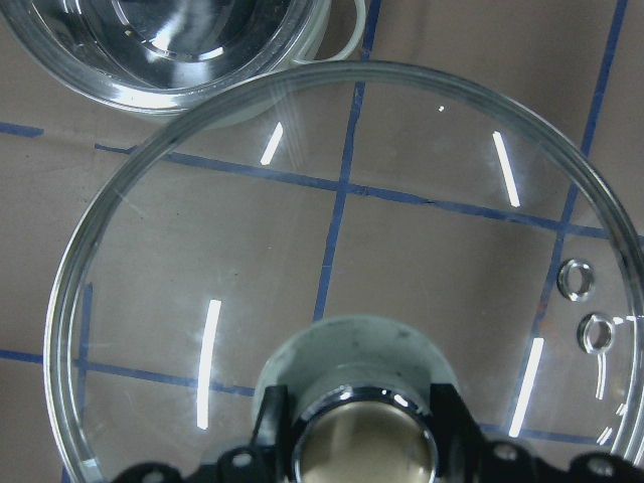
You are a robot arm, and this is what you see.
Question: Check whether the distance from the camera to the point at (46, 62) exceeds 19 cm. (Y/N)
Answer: Y

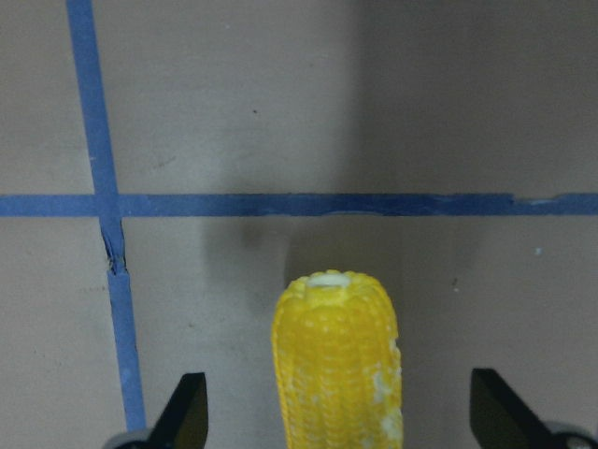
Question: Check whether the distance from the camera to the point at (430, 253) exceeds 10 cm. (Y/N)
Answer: Y

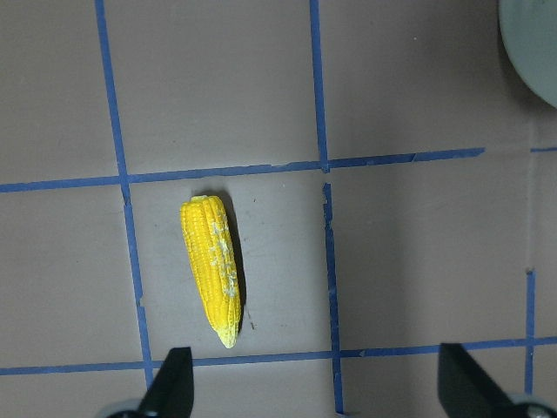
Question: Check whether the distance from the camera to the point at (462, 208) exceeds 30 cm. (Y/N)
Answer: Y

